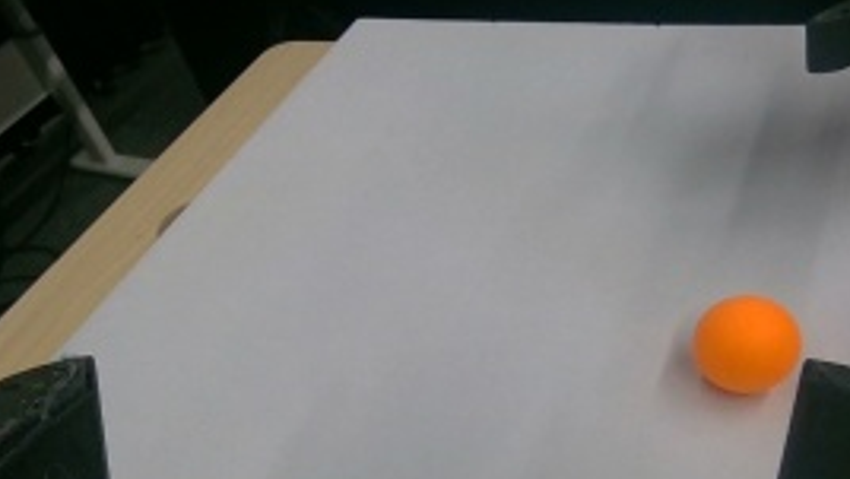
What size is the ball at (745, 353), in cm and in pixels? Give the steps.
Actual size ≈ 4.0 cm
Endpoints: (745, 296), (745, 394)
Apparent size = 394 - 296 = 98 px
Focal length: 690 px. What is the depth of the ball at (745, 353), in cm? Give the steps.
Depth = focal length · actual size / apparent size = 690 · 4.0 / 98 = 28.2 cm
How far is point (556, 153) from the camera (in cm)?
42.4
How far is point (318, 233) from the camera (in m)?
0.43
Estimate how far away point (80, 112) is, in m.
1.77
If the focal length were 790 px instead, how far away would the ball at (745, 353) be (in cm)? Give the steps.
Depth = focal length · actual size / apparent size = 790 · 4.0 / 98 = 32.2 cm
